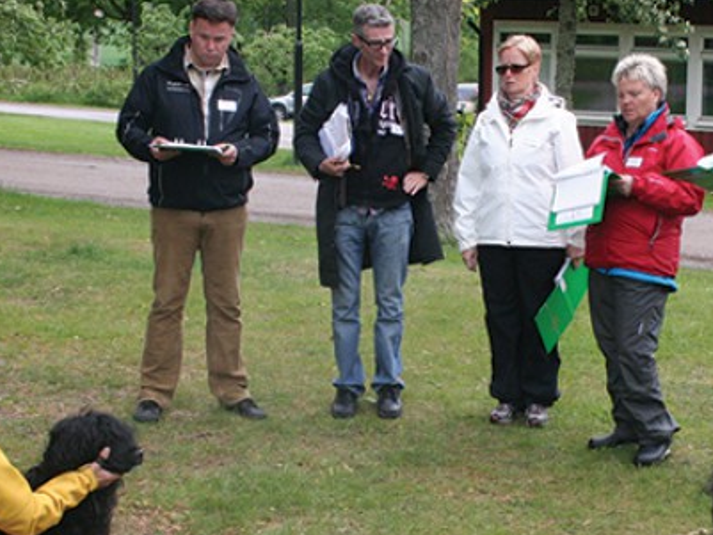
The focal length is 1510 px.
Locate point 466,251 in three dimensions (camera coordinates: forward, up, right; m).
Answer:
(7.93, 0.08, 0.58)

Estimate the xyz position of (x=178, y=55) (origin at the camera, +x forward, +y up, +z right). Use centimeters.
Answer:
(806, 110, -92)

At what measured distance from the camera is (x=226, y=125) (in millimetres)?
8006

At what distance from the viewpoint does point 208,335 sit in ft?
27.4

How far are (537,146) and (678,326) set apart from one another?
390 cm

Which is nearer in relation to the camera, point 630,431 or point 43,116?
point 630,431

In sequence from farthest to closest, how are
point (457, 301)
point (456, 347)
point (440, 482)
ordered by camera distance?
point (457, 301)
point (456, 347)
point (440, 482)

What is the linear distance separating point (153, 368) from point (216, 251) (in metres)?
0.72

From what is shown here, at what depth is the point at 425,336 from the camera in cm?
1078

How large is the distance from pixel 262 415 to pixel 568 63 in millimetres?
21202

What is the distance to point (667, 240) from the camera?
7297 mm

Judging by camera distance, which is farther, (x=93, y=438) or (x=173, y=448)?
(x=173, y=448)

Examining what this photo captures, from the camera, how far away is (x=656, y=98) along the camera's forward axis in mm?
7226

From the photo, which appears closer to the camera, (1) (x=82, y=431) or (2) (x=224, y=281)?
(1) (x=82, y=431)

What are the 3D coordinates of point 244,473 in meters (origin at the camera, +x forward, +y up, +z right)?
(7.22, -0.98, -0.53)

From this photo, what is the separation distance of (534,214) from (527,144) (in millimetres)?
365

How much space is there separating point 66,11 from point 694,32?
89.1 feet

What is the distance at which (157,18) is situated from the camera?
52692 millimetres

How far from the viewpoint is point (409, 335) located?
35.5 feet

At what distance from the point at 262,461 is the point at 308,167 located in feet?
5.32

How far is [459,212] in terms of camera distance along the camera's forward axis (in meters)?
8.07

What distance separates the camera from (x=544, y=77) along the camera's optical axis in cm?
3165

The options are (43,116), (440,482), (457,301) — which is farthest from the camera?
(43,116)
